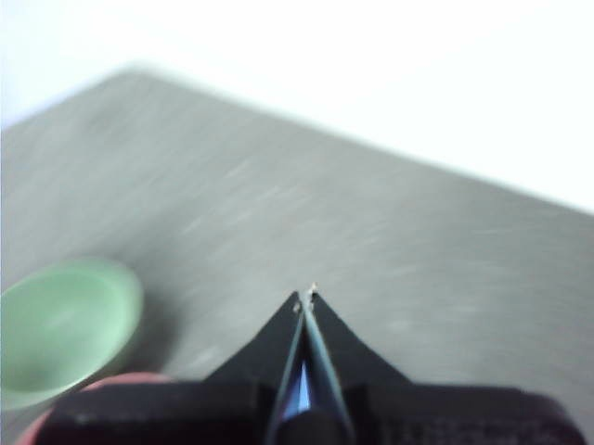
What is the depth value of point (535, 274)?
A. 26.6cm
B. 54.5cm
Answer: B
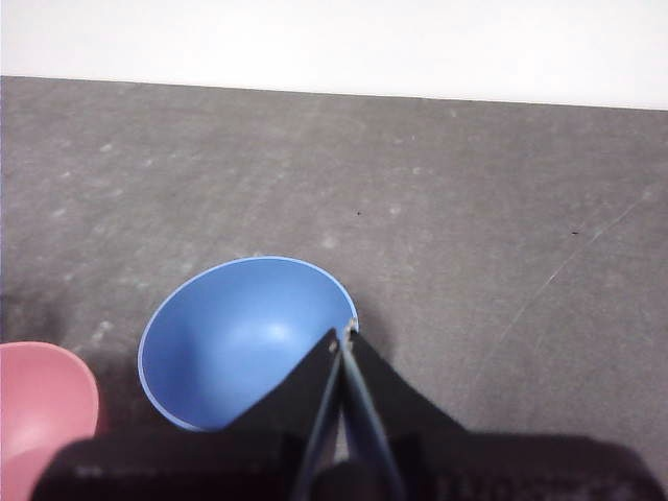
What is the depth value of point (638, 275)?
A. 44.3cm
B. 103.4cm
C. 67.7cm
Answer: A
